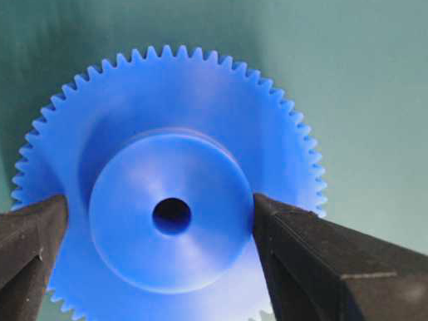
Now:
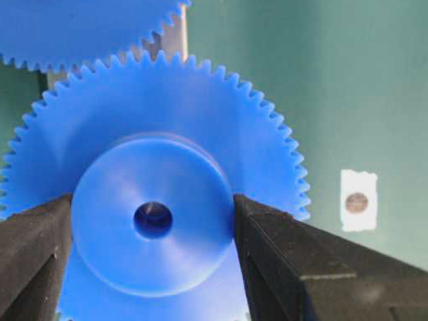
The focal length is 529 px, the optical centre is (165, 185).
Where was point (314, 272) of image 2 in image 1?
on the gripper
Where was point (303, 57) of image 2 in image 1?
out of view
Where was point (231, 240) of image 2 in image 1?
moved
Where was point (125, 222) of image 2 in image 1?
moved
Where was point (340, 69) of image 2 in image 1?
out of view
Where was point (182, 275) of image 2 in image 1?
moved
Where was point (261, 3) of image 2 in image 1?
out of view
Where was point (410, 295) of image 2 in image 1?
on the gripper
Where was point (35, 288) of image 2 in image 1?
on the gripper
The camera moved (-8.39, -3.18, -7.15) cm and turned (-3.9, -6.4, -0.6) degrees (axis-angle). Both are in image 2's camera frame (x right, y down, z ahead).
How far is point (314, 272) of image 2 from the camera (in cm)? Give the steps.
Same point in image 1: it moves with the camera, so can't triangulate
Depth ≈ 9.9 cm
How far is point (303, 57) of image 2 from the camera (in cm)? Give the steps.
Same point in image 1: out of view, so can't triangulate
Depth ≈ 24.7 cm
